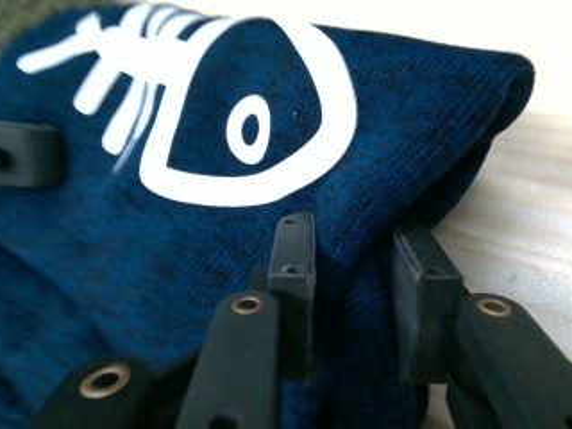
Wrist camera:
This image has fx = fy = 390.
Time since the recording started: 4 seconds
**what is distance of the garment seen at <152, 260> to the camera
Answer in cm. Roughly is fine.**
11

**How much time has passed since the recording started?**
4 seconds have passed since the recording started.

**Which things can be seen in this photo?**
Dark blue fabric, black gripper, pale wood-grain surface

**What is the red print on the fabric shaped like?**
The print is white, not red, and it looks like a fish skeleton.

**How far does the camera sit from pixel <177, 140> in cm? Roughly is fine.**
12

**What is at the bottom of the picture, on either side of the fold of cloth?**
The black gripper's fingers

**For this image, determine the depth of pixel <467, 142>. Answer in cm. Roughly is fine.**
8

